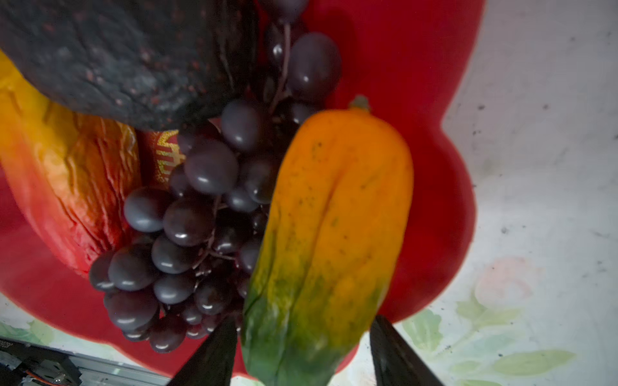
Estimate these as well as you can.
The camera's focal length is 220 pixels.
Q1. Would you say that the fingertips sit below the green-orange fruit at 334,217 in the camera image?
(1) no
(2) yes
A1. 2

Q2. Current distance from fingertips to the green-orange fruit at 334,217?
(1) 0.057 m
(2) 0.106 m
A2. 1

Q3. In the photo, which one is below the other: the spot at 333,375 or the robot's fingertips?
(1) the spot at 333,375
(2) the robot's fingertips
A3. 1

